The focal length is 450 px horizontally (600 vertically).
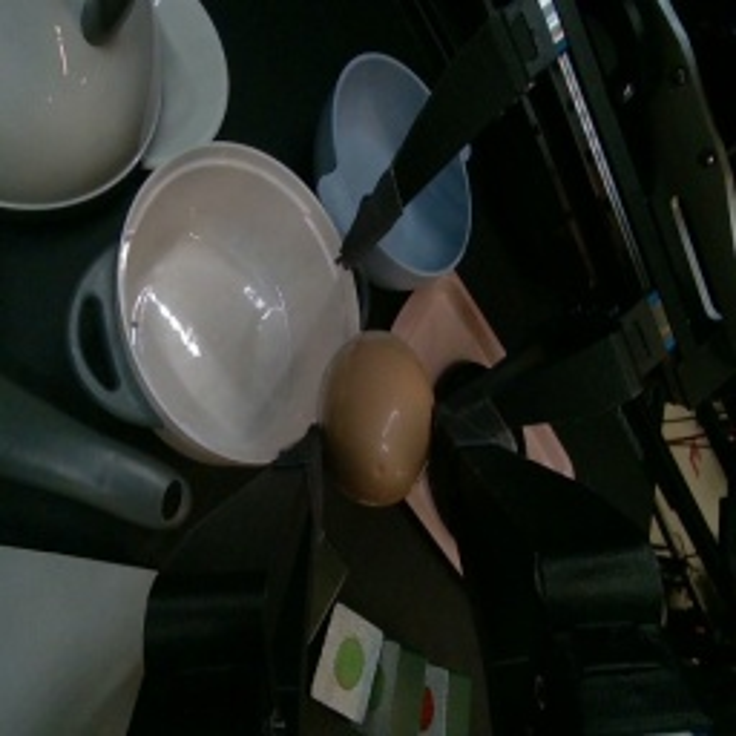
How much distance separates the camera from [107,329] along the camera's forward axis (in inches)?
6.82

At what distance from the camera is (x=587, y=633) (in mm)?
71

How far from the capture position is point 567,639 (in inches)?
2.79

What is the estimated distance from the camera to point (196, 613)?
0.070m
